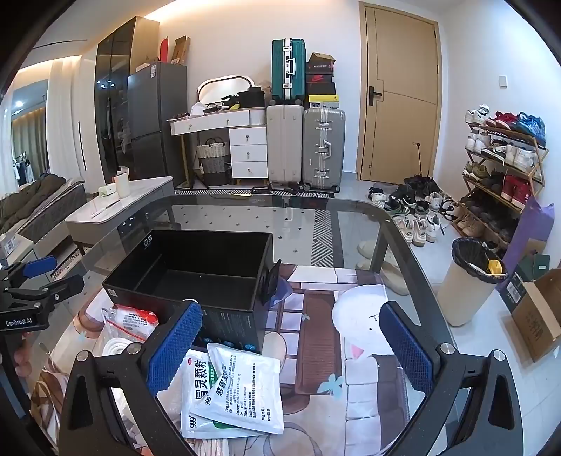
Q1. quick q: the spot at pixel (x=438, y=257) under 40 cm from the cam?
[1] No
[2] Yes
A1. [1] No

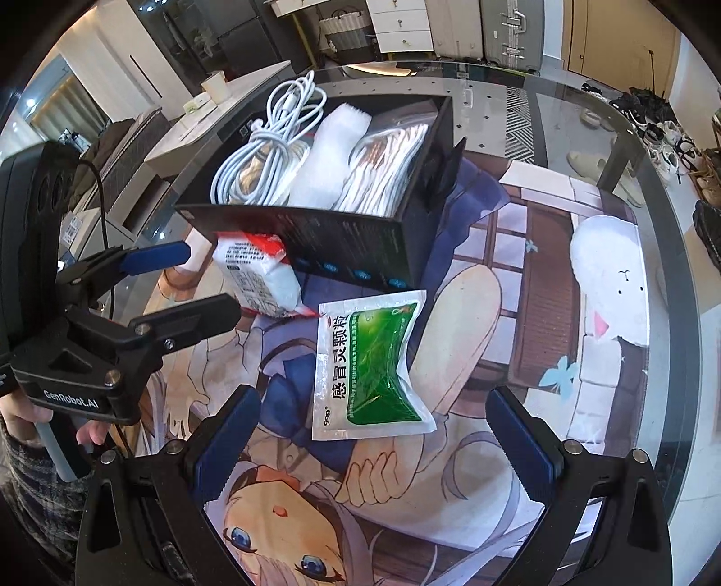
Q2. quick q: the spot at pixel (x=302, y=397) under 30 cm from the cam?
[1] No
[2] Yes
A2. [2] Yes

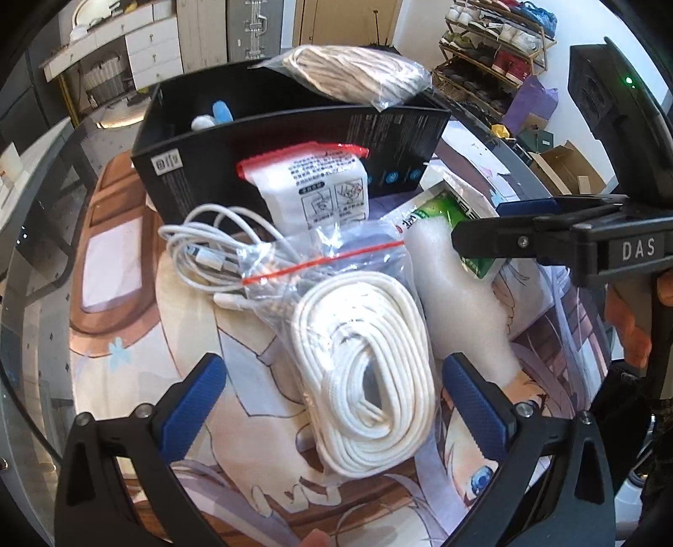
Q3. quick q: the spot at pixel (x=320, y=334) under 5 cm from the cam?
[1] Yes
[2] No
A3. [2] No

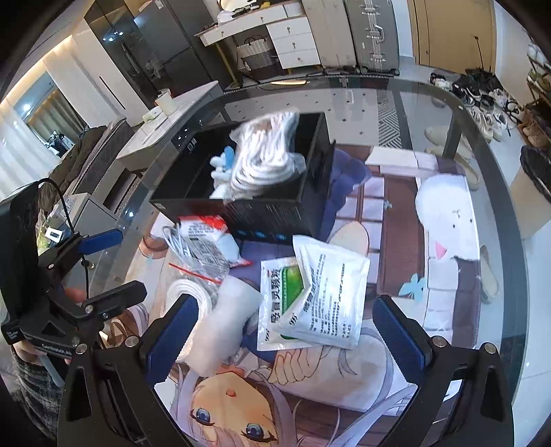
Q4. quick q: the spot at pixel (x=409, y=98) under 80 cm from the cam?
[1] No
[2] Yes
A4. [2] Yes

